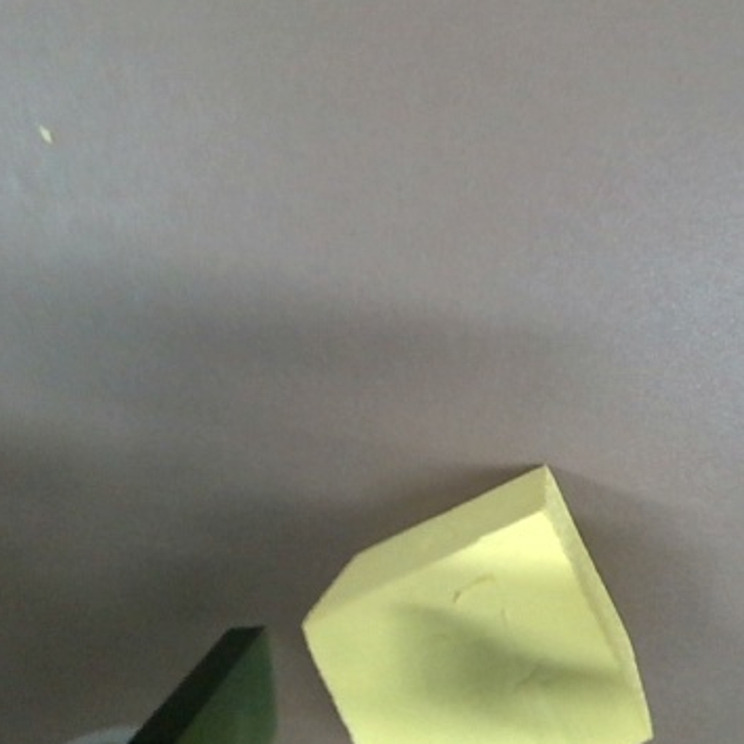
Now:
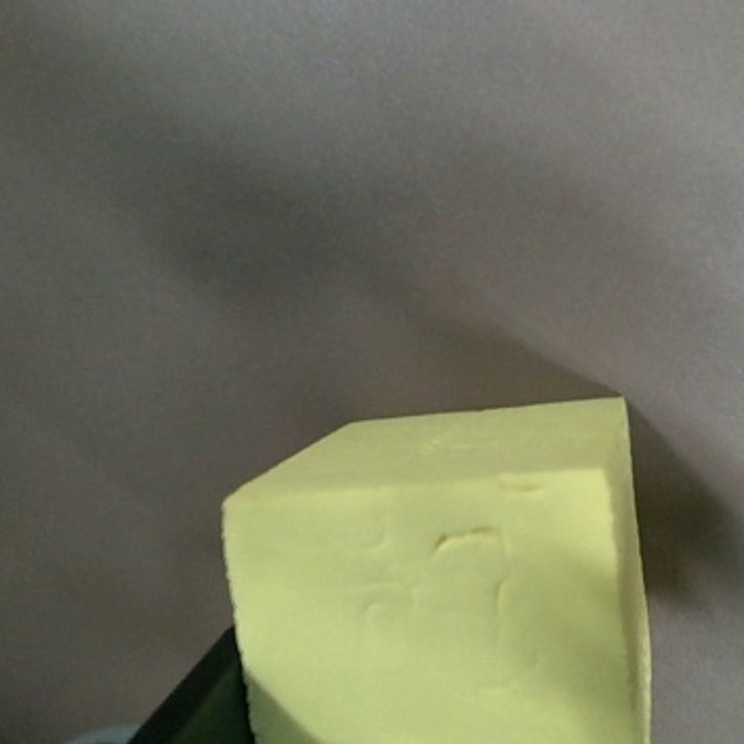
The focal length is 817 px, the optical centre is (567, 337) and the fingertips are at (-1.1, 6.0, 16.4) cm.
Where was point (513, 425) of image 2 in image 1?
[475, 510]
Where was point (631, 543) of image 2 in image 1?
[582, 557]
